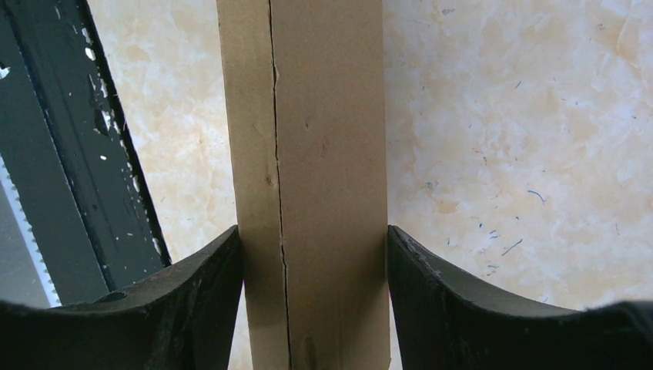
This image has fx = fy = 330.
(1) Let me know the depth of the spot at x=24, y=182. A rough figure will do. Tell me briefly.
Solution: The camera is separated from the spot at x=24, y=182 by 32 cm.
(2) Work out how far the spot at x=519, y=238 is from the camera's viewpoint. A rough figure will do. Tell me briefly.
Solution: The spot at x=519, y=238 sits 32 cm from the camera.
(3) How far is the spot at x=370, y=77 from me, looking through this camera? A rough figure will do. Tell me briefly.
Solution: In camera coordinates, the spot at x=370, y=77 has a depth of 13 cm.
